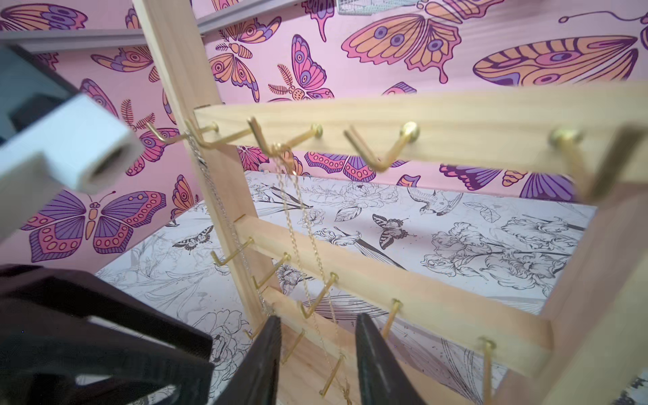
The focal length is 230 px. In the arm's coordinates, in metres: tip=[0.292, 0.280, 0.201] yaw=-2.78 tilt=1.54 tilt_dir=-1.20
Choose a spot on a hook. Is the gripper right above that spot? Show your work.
Hook: at (379, 165)
Where the gripper would land: below the picture
Gap right in the picture ≈ 0.032 m
Gap up in the picture ≈ 0.019 m
Picture right, in the arm's axes = (cos(yaw), sin(yaw)) = (cos(-2.78), sin(-2.78)) = (-0.935, -0.354)
Picture up, in the arm's axes = (-sin(yaw), cos(yaw)) = (0.354, -0.935)
Move = gap right × picture right + gap up × picture up = 0.032 × (-0.935, -0.354) + 0.019 × (0.354, -0.935) = (-0.023, -0.029) m
New position = tip + move = (0.292, 0.280) + (-0.023, -0.029) = (0.269, 0.251) m
Distance to move = √((-0.023)² + (-0.029)²) = 0.037 m
Lined up (within 0.02 m)? 0.037 ≥ 0.02, so no
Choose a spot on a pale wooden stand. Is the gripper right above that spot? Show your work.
Pale wooden stand: at (574, 352)
Where the gripper would land: below the picture
Gap right in the picture ≈ 0.088 m
Gap up in the picture ≈ -0.014 m (as if seen from straight overhead; perspective puts the point's pixel above the landing spot)
Picture right, in the arm's axes = (cos(yaw), sin(yaw)) = (cos(-2.78), sin(-2.78)) = (-0.935, -0.354)
Picture up, in the arm's axes = (-sin(yaw), cos(yaw)) = (0.354, -0.935)
Move = gap right × picture right + gap up × picture up = 0.088 × (-0.935, -0.354) + (-0.014) × (0.354, -0.935) = (-0.087, -0.018) m
New position = tip + move = (0.292, 0.280) + (-0.087, -0.018) = (0.205, 0.262) m
Distance to move = √((-0.087)² + (-0.018)²) = 0.089 m
Lined up (within 0.02 m)? 0.089 ≥ 0.02, so no
